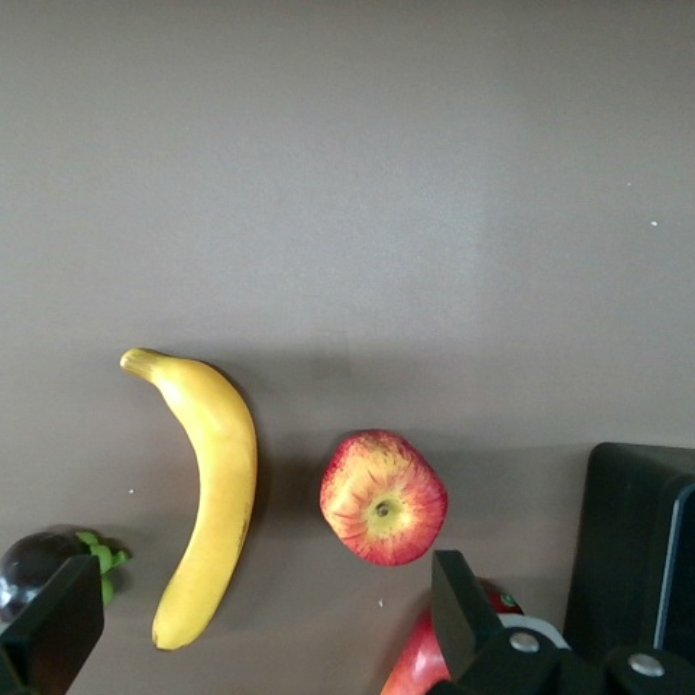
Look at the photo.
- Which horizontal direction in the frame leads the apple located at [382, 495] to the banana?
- left
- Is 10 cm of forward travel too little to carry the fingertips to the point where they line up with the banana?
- yes
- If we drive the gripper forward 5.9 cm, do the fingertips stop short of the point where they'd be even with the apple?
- yes
